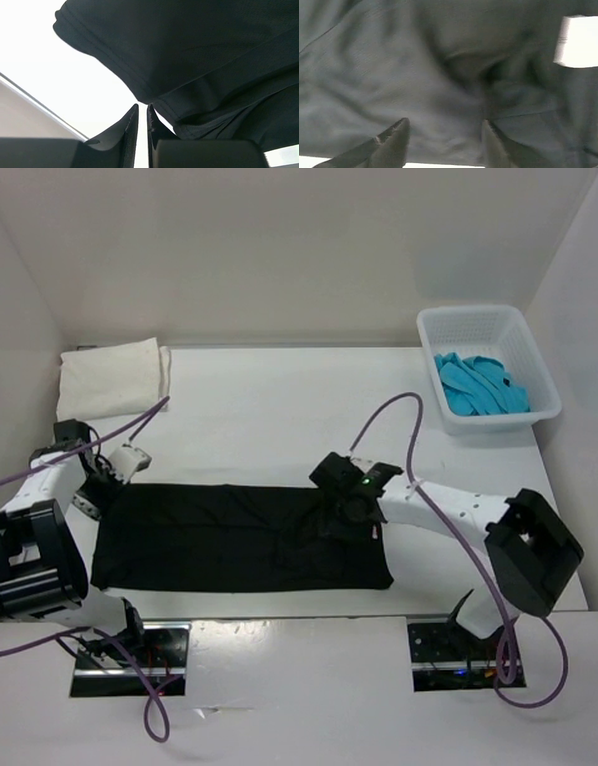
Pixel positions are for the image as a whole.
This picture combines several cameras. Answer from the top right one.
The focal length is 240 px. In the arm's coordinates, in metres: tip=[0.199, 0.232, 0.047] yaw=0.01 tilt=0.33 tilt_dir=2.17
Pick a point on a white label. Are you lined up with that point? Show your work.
White label: at (585, 41)
Where the gripper would land: (455, 95)
Offset right in the image ≈ 0.077 m
Offset up in the image ≈ 0.046 m
Image right, in the arm's axes = (cos(yaw), sin(yaw)) = (cos(0.01), sin(0.01)) = (1.000, 0.010)
Image up, in the arm's axes = (-sin(yaw), cos(yaw)) = (-0.010, 1.000)
Move = offset right × image right + offset up × image up = 0.077 × (1.000, 0.010) + 0.046 × (-0.010, 1.000) = (0.077, 0.047) m
Goal = tip + move = (0.199, 0.232) + (0.077, 0.047) = (0.276, 0.279) m
Length of the move = √(0.077² + 0.047²) = 0.090 m
Lined up (within 0.02 m)? 0.090 ≥ 0.02, so no
